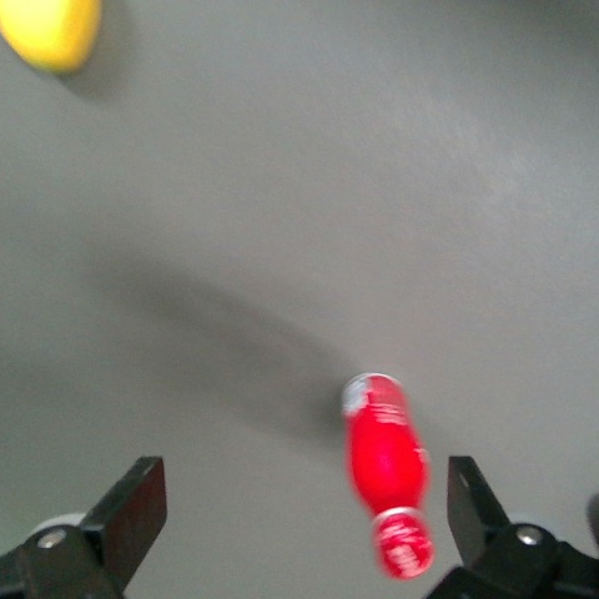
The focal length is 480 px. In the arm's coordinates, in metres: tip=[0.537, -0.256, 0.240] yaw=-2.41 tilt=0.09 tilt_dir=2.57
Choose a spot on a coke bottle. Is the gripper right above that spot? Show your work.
Coke bottle: at (386, 468)
Where the gripper would land: (313, 304)
Gap right in the picture ≈ 0.043 m
Gap up in the picture ≈ -0.072 m
Picture right, in the arm's axes = (cos(yaw), sin(yaw)) = (cos(-2.41), sin(-2.41)) = (-0.744, -0.668)
Picture up, in the arm's axes = (-sin(yaw), cos(yaw)) = (0.668, -0.744)
Move = gap right · picture right + gap up · picture up = 0.043 · (-0.744, -0.668) + (-0.072) · (0.668, -0.744) = (-0.080, 0.025) m
Goal = tip + move = (0.537, -0.256) + (-0.080, 0.025) = (0.457, -0.231) m
Length of the move = √((-0.080)² + 0.025²) = 0.084 m
Lined up (within 0.02 m)? 0.084 ≥ 0.02, so no
